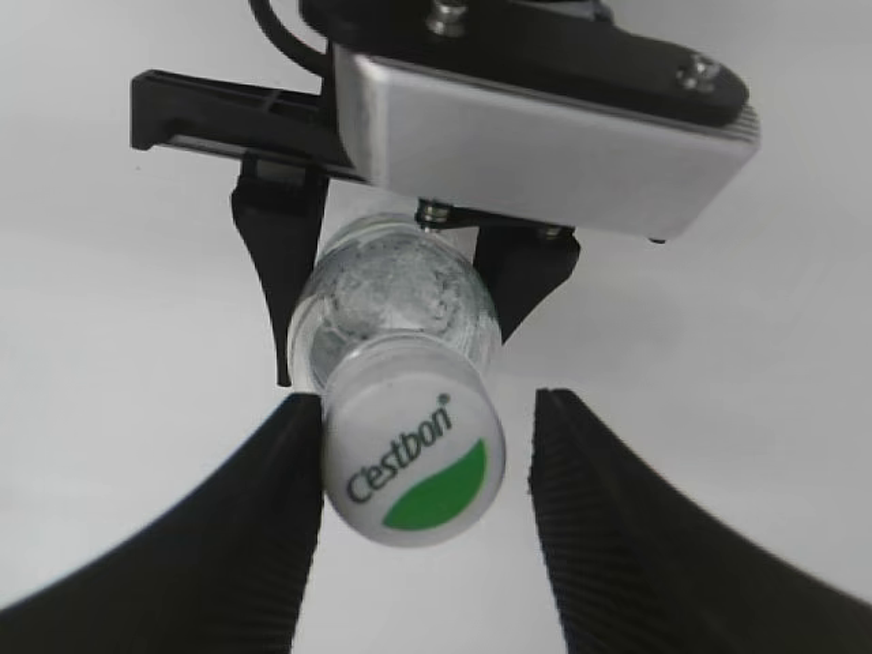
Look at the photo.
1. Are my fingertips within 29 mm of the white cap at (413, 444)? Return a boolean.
true
